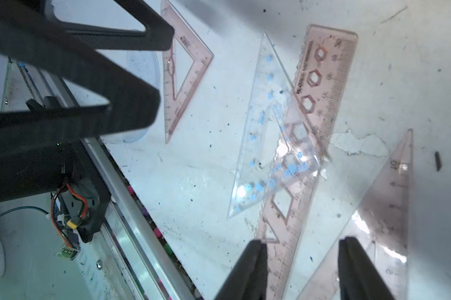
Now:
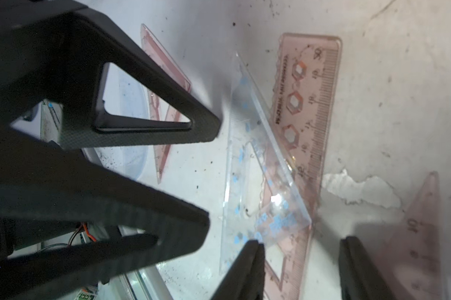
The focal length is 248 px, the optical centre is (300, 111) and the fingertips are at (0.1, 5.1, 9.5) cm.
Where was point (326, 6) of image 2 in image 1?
[348, 9]
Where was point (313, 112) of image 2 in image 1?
[330, 86]
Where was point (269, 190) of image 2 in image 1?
[285, 146]
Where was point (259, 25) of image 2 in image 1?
[288, 15]
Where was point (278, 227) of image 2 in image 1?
[289, 174]
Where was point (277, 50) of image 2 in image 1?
[303, 36]
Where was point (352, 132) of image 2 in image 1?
[358, 103]
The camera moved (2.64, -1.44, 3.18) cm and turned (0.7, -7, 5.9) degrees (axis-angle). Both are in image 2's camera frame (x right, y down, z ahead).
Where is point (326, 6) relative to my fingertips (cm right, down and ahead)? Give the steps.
Same point in image 1: (348, 9)
Lens distortion: small
Corrected for the turn = (348, 9) rotated by (-0.7, 7, -5.9) degrees = (369, 4)
Shift in x = 369 − 326 = 43 px
Pixels from centre = 369 − 300 = 69 px
Depth = (focal length × move right − pixels from centre × move ahead) ÷ shift = (248 × 2.64 − 69 × 3.18) ÷ 43 = (654.72 − 219.42) ÷ 43 = 435.3 ÷ 43 = 10.1 cm
Right of the camera ≈ 1.1 cm
Down from the camera ≈ -4.0 cm
Offset = (right, down, depth) − fingertips = (1.1, -4.0, 10.1) − (0.1, 5.1, 9.5) = (1.0, -9.1, 0.6) cm
Would the fingertips close on that exact spot? no
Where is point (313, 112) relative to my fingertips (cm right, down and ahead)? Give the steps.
Same point in image 1: (330, 86)
Lens distortion: small
Corrected for the turn = (330, 86) rotated by (-0.7, 7, -5.9) degrees = (359, 84)
Shift in x = 359 − 313 = 46 px
Pixels from centre = 359 − 300 = 59 px
Depth = (focal length × move right − pixels from centre × move ahead) ÷ shift = (248 × 2.64 − 59 × 3.18) ÷ 46 = (654.72 − 187.62) ÷ 46 = 467.1 ÷ 46 = 10.2 cm
Right of the camera = (x − centre x) × depth ÷ focal length = (313 − 300) × 10.2 ÷ 248 = 0.5 cm
Down from the camera = (y − centre y) × depth ÷ focal length = (112 − 111) × 10.2 ÷ 248 = 0.0 cm
Offset = (right, down, depth) − fingertips = (0.5, 0.0, 10.2) − (0.1, 5.1, 9.5) = (0.4, -5.1, 0.7) cm
Would the fingertips close on that exact spot? no
